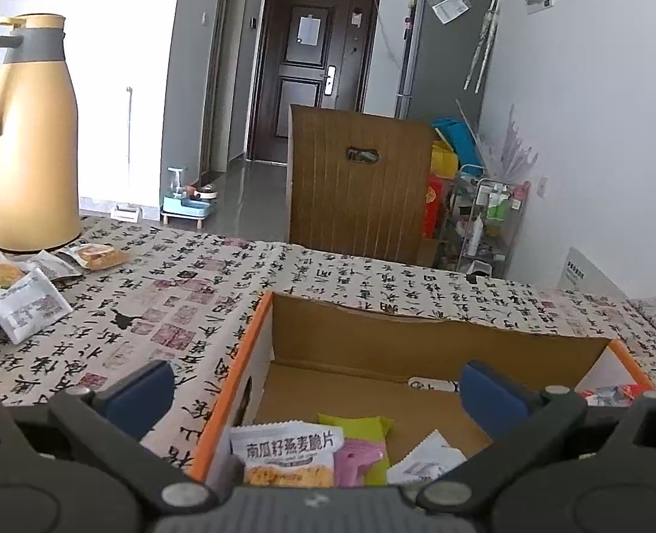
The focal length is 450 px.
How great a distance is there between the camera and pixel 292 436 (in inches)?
9.21

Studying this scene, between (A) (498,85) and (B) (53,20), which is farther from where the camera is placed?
(A) (498,85)

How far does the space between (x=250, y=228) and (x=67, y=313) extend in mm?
2437

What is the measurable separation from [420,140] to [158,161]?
1.950 meters

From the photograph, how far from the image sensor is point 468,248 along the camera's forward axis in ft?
6.756

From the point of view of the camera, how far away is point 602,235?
127.4 centimetres

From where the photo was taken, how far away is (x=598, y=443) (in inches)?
3.05

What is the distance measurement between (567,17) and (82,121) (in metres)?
2.794

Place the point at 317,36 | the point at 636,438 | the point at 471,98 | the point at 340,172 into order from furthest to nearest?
1. the point at 317,36
2. the point at 471,98
3. the point at 340,172
4. the point at 636,438

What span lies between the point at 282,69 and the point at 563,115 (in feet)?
11.229

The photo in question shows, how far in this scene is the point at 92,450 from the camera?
66 millimetres

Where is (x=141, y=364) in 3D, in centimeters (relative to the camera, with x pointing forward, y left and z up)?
(35.3, 15.8, -8.4)

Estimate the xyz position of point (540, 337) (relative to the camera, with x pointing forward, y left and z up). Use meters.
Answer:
(0.362, -0.188, -0.063)

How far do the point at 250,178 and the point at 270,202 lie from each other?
2.227 feet

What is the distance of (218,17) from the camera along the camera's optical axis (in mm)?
3144

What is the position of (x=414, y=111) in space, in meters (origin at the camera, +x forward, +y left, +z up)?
(2.847, -0.584, 1.033)

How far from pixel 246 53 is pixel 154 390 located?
14.587 feet

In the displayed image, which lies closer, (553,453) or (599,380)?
(553,453)

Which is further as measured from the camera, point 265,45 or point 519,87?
point 265,45

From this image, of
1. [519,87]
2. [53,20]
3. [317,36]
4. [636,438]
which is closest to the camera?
[636,438]

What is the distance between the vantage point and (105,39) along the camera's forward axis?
226.8cm

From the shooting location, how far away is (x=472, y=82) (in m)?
2.734

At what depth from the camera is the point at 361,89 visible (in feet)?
14.464
